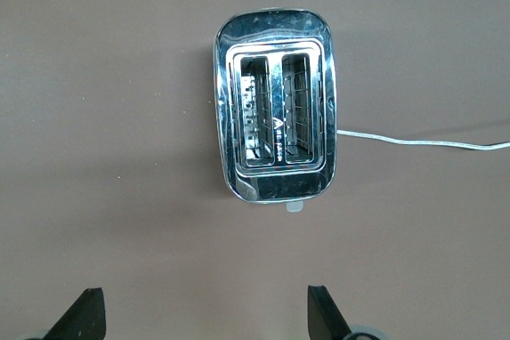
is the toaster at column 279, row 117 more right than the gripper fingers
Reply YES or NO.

YES

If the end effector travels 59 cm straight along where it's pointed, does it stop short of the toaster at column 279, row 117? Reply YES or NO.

NO

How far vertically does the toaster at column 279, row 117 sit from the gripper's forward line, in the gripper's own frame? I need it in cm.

9.2 cm up

